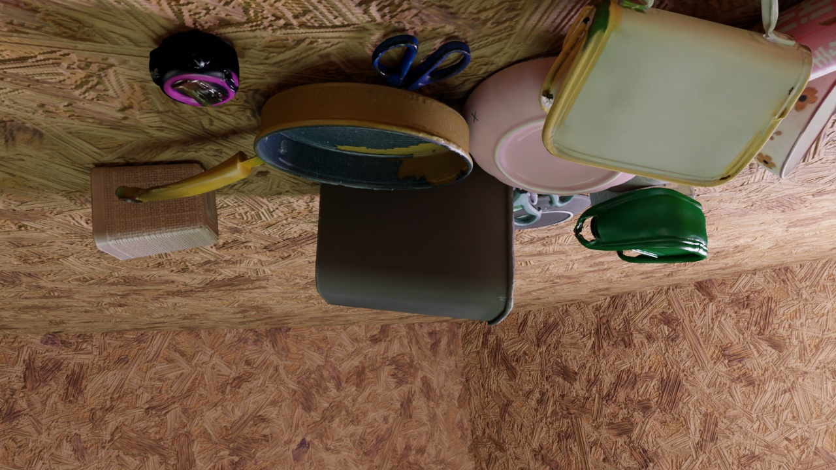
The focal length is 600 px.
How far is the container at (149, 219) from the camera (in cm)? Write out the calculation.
Endpoints: (91, 211), (217, 211)
True span ≈ 14.0 cm
Span in pixels = 217 − 91 = 126 px
Depth = focal length × true span / span in pixels = 600 × 14.0 / 126 = 66.7 cm
